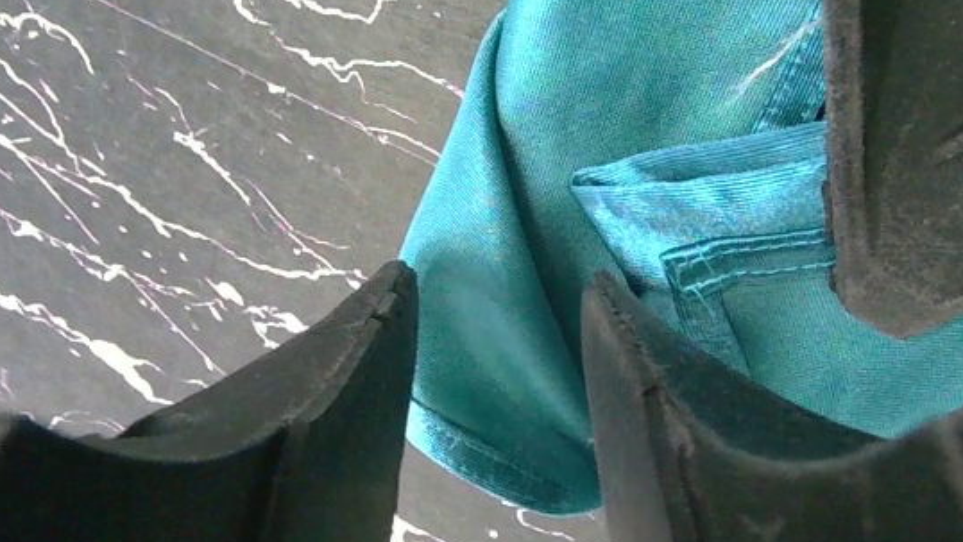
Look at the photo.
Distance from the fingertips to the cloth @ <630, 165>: 0.034m.
